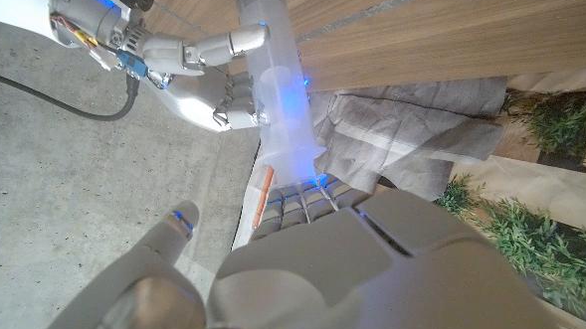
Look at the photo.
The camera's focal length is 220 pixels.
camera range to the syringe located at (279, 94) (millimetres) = 190
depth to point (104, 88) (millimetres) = 666
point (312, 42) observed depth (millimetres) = 507
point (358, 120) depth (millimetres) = 662
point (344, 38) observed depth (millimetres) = 467
